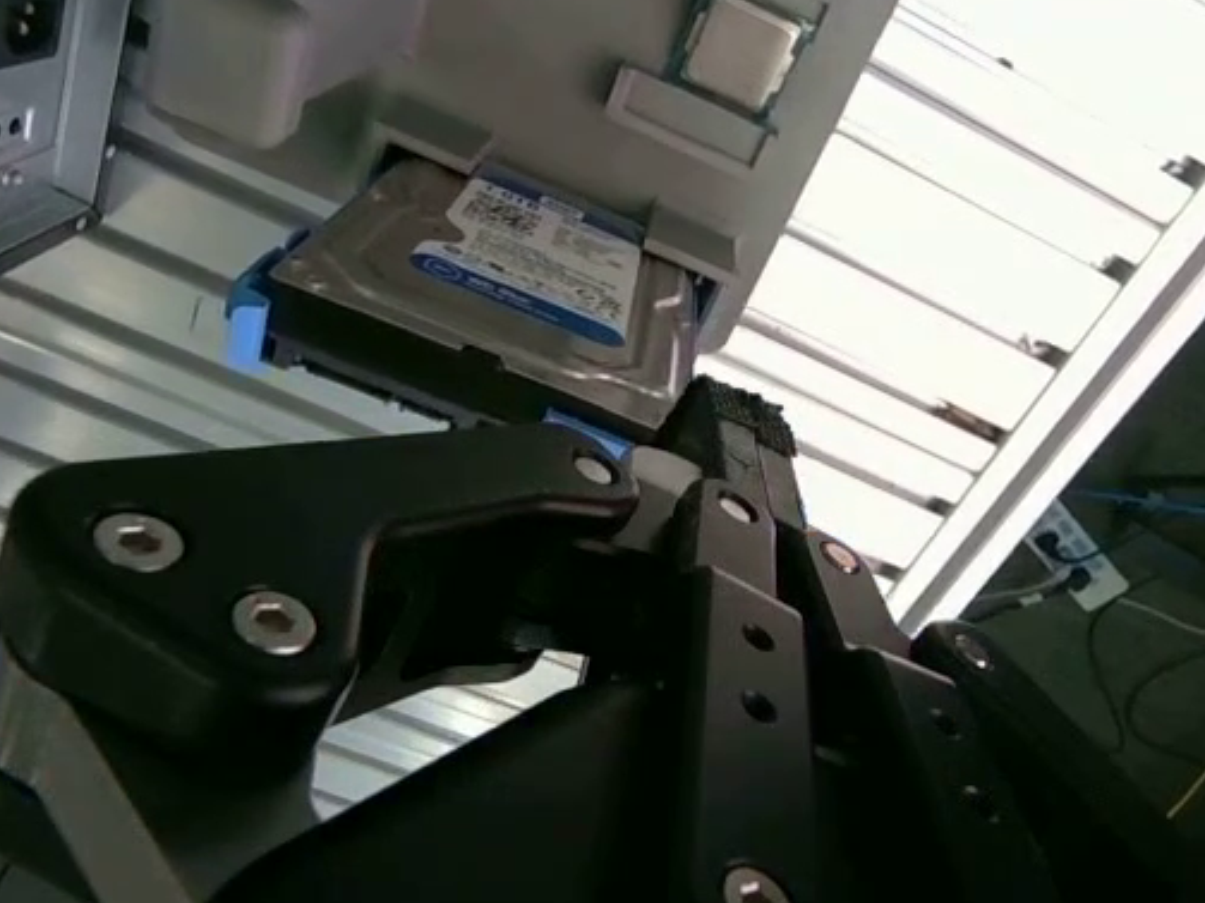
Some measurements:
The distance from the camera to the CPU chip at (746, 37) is 30 cm.
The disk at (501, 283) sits 25 cm from the camera.
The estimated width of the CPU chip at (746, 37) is 3 cm.
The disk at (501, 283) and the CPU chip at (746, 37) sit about 13 cm from each other.
